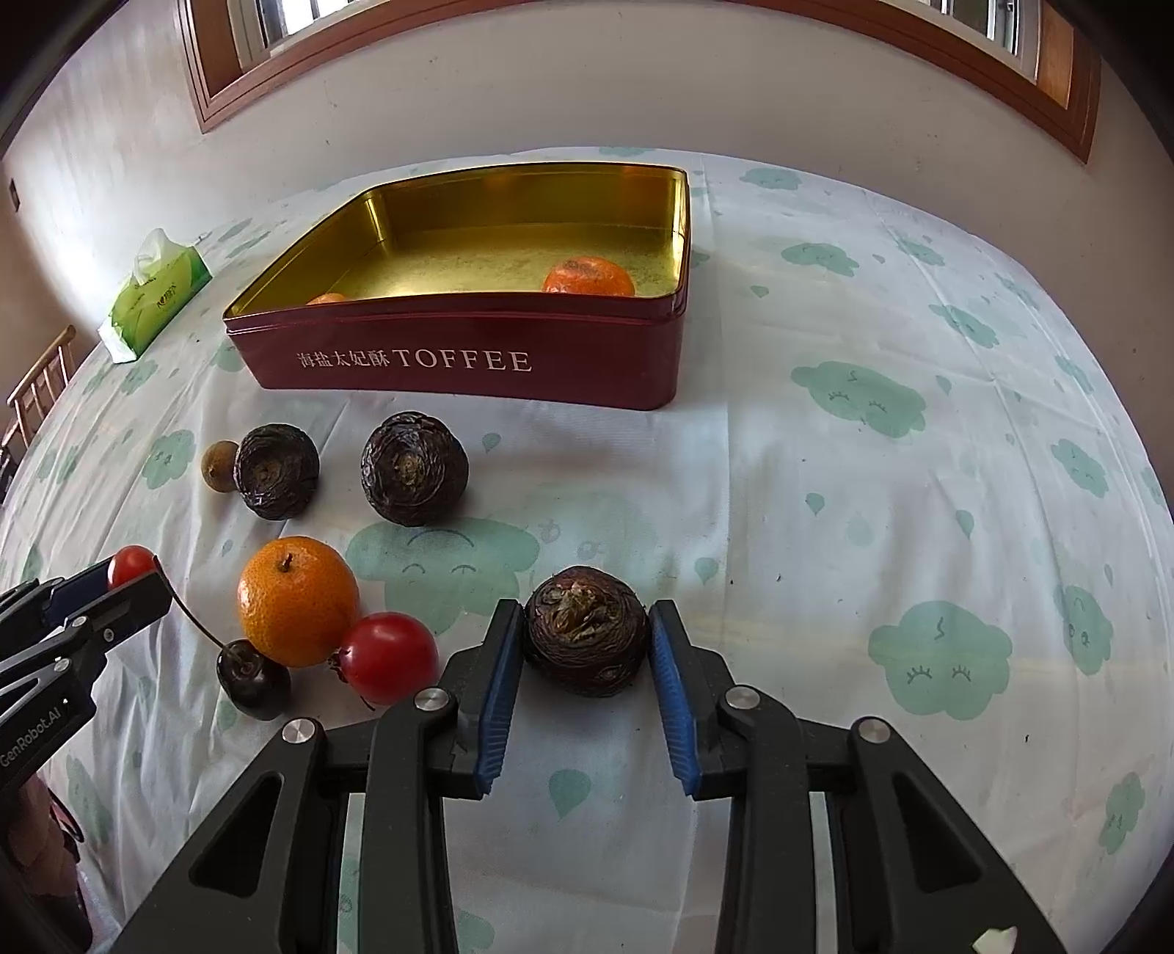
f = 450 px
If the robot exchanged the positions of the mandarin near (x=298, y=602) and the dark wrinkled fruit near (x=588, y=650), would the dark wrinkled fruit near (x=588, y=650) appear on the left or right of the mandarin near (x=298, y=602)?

Left.

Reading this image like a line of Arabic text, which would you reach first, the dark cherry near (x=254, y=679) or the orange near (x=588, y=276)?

The orange.

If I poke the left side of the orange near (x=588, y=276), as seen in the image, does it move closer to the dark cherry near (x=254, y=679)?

No.

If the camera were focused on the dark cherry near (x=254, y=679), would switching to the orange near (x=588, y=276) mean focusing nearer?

No.

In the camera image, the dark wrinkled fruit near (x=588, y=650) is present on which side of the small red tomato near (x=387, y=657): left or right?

Right.

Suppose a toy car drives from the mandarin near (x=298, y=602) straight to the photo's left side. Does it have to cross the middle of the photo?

No.

